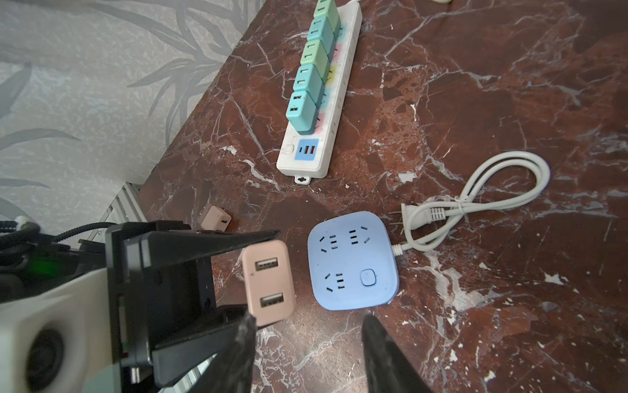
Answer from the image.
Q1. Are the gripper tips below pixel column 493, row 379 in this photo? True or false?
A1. false

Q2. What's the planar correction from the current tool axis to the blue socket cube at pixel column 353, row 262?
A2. 6 centimeters right, 9 centimeters down

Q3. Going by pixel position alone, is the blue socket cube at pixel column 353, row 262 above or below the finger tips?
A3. above

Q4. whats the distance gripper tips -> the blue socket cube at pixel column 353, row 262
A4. about 17 centimeters

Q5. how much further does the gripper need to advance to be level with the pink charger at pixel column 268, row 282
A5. about 3 centimeters

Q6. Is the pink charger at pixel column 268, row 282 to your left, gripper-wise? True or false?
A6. true

